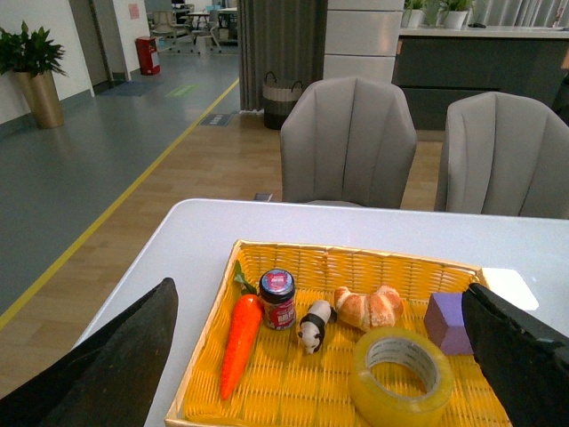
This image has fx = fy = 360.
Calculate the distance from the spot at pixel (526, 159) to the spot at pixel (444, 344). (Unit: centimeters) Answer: About 78.3 cm
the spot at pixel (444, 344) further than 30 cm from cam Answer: Yes
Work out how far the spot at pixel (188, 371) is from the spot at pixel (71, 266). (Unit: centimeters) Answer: About 164.3 cm
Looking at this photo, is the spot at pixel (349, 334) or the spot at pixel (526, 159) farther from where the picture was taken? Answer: The spot at pixel (526, 159)
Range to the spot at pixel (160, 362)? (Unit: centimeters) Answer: About 8.9 cm
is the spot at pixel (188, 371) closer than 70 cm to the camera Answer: Yes
